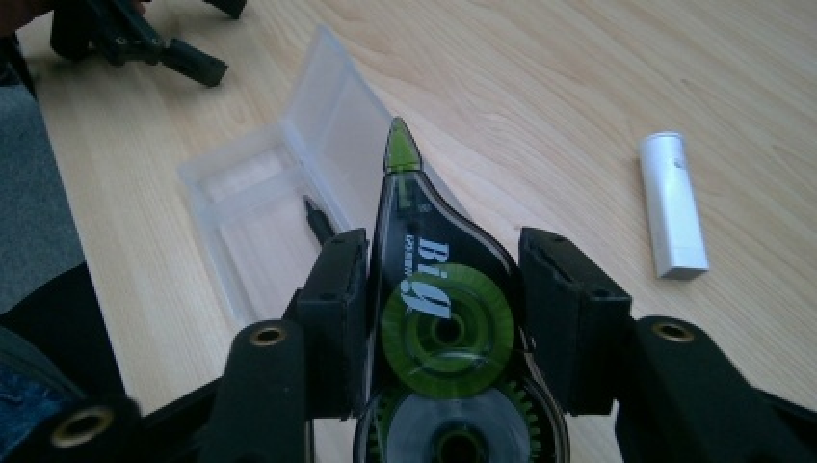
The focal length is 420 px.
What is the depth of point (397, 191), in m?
0.095
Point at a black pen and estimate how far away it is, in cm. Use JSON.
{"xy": [316, 217], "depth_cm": 25.7}
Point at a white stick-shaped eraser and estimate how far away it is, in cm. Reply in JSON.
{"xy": [679, 251], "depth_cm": 22.3}
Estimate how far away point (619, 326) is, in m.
0.070
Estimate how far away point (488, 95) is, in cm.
30.7
